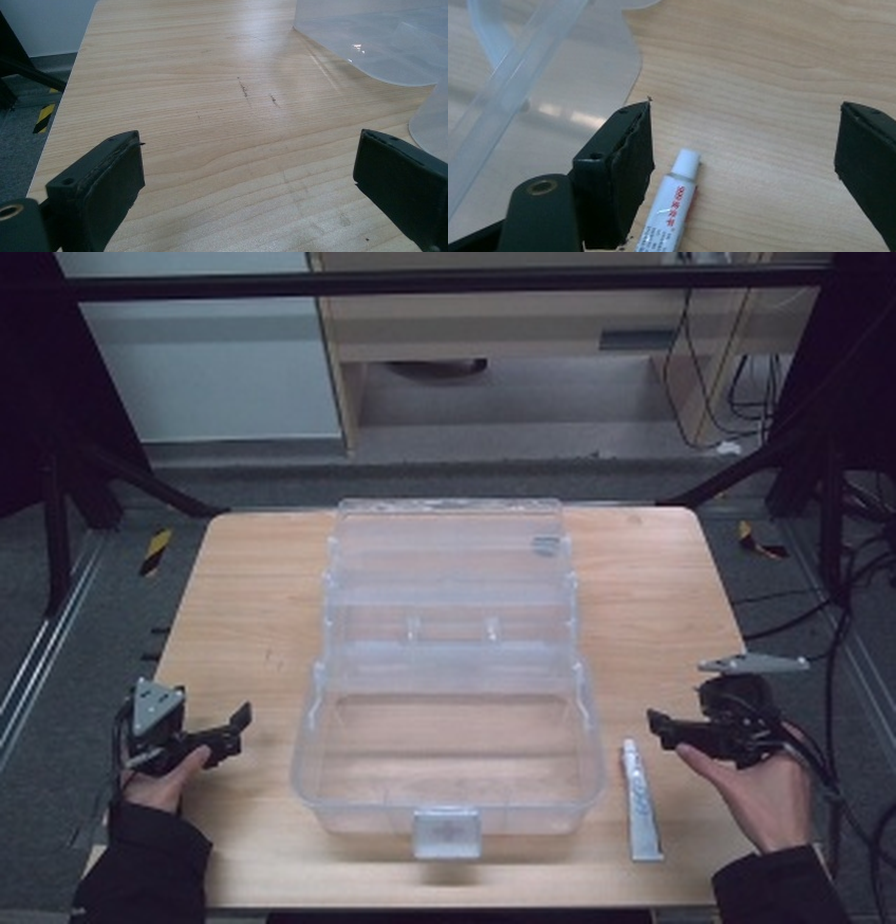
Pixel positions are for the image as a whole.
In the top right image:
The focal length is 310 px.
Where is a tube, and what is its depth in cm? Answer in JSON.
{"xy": [662, 221], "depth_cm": 17.2}
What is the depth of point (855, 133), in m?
0.091
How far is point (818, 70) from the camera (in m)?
0.221
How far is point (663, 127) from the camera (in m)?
0.210
